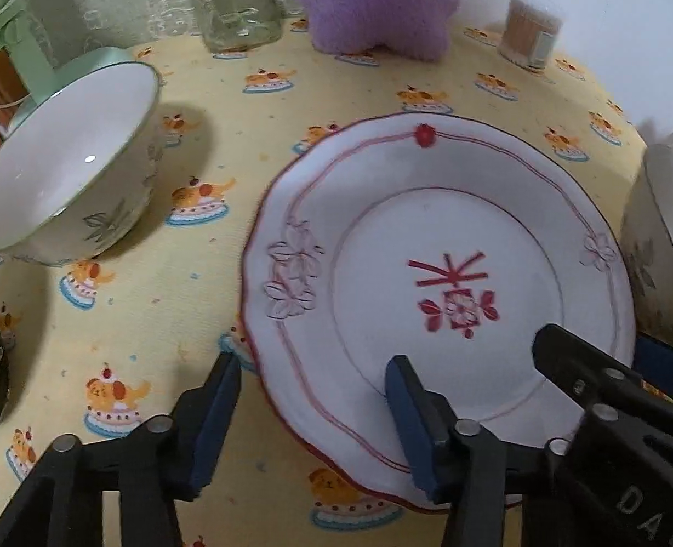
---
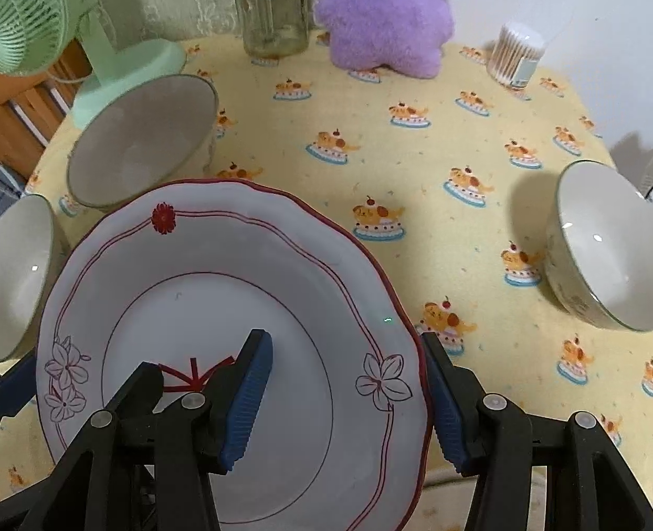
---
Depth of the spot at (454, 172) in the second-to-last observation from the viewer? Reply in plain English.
As far as I can tell, the spot at (454, 172) in the second-to-last observation is 16.2 cm from the camera.

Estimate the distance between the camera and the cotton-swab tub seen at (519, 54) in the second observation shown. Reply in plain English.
The picture puts the cotton-swab tub seen at (519, 54) in the second observation shown at a depth of 25.2 cm.

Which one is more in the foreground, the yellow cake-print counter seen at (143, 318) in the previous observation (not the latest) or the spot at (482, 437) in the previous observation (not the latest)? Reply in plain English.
In the depth comparison of the yellow cake-print counter seen at (143, 318) in the previous observation (not the latest) and the spot at (482, 437) in the previous observation (not the latest), the closer one is the spot at (482, 437) in the previous observation (not the latest).

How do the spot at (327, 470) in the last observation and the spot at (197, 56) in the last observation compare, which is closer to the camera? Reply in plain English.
Between the spot at (327, 470) in the last observation and the spot at (197, 56) in the last observation, the one closer to the camera is the spot at (327, 470) in the last observation.

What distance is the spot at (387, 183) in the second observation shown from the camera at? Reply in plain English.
As far as I can tell, the spot at (387, 183) in the second observation shown is 24.0 cm from the camera.

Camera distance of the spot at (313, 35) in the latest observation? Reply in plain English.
The spot at (313, 35) in the latest observation sits 33.1 cm from the camera.

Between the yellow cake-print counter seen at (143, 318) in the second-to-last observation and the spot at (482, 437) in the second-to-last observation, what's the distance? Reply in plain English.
Measured in 3D, the distance from the yellow cake-print counter seen at (143, 318) in the second-to-last observation to the spot at (482, 437) in the second-to-last observation is 15.0 cm.

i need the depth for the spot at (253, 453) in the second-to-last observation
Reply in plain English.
The distance between the lens and the spot at (253, 453) in the second-to-last observation is 12.0 cm.

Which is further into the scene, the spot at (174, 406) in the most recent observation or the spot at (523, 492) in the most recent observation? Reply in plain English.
Of the spot at (174, 406) in the most recent observation and the spot at (523, 492) in the most recent observation, the more remote from the camera is the spot at (174, 406) in the most recent observation.

